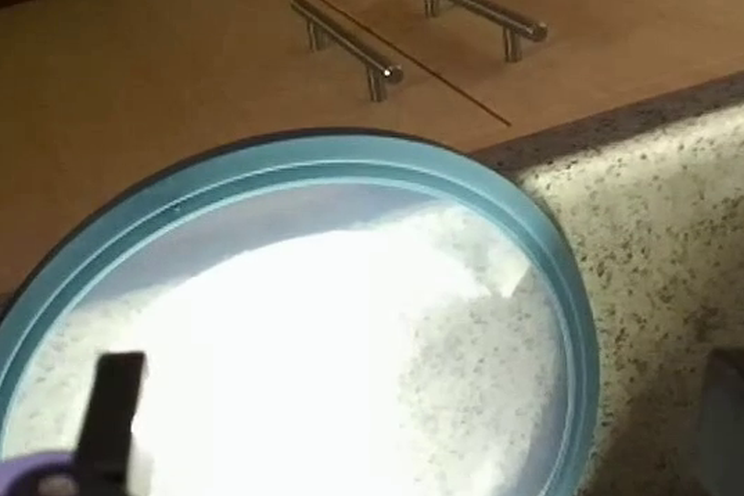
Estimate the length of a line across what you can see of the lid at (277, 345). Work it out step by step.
True size ~ 25.2 cm
Opposite edges: (31, 277), (591, 433)
Size in the image = sqrt((591 - 31)**2 + (433 - 277)**2) = 581 px
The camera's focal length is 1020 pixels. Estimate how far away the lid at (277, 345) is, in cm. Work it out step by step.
Distance = focal length * true size / size in the image = 1020 * 25.2 / 581 = 44.2 cm
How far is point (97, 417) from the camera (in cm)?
13.4
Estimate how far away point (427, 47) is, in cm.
70.0
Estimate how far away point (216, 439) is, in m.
0.452
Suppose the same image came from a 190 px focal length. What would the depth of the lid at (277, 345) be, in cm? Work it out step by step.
Distance = focal length * true size / size in the image = 190 * 25.2 / 581 = 8.2 cm
